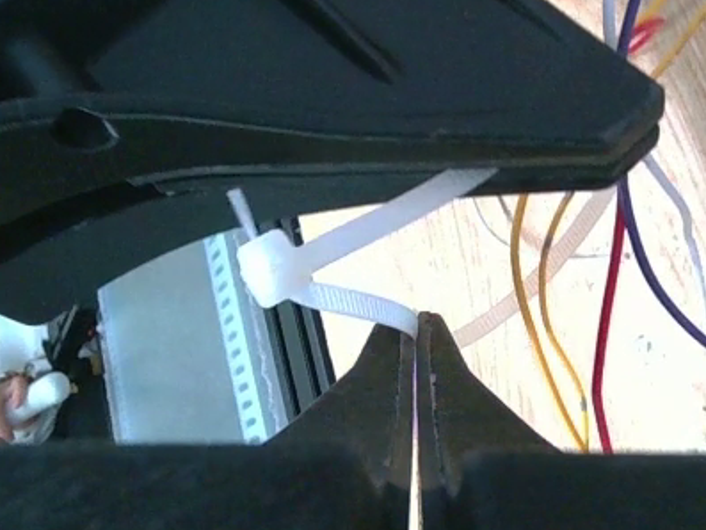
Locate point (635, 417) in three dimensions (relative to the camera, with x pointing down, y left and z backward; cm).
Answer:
(4.4, -8.1, -19.3)

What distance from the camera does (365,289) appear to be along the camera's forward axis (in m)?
0.319

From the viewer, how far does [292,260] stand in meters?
0.102

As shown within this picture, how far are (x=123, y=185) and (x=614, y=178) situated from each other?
0.081 meters

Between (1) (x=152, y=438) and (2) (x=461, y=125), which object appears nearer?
(2) (x=461, y=125)

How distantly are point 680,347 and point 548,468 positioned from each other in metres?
0.165

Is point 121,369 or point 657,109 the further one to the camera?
point 121,369

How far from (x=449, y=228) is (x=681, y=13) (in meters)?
0.117

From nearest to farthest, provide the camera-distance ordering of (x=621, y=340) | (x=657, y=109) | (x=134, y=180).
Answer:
(x=657, y=109), (x=134, y=180), (x=621, y=340)

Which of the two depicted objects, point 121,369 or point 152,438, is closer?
point 152,438

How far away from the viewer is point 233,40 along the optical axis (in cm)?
11.4

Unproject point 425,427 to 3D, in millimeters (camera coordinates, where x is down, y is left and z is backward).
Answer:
(20, -9, -86)

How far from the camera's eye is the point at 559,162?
97 mm

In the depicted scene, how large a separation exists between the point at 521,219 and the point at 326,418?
0.499ft

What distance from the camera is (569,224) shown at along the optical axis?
206mm

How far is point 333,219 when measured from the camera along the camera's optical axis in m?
0.339

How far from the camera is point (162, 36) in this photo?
0.118m

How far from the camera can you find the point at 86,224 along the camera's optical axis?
0.126 m

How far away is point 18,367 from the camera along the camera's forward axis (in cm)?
95.2

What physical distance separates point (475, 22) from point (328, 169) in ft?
0.103

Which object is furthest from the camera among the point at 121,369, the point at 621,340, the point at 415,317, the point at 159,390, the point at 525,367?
the point at 121,369

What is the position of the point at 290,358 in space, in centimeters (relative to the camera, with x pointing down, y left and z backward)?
(5.0, 3.3, -38.4)

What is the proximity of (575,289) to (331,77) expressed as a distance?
0.130 metres
